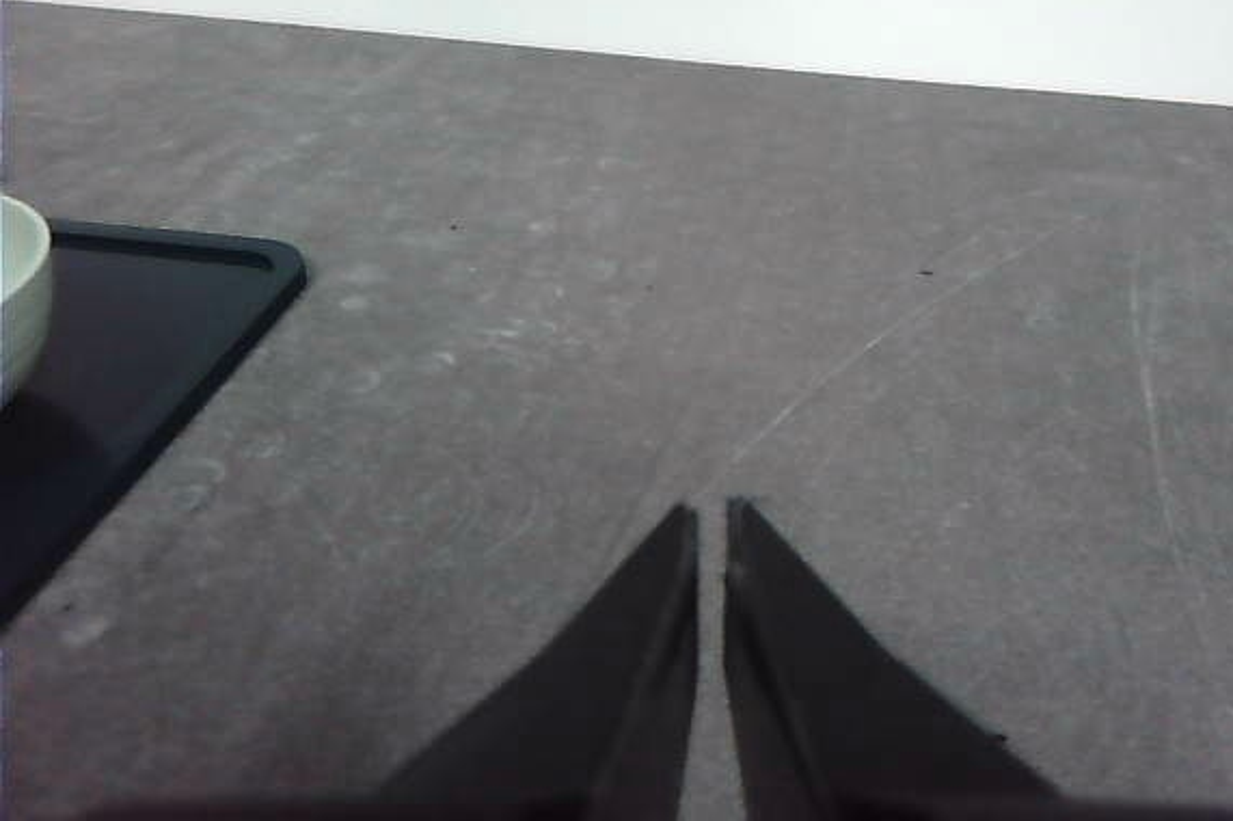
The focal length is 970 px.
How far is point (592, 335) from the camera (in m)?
0.394
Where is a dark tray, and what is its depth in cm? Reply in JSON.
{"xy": [160, 312], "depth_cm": 38.1}
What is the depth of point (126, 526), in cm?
29.1
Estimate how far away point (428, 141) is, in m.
0.552
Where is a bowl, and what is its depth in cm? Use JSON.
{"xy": [26, 247], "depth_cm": 31.5}
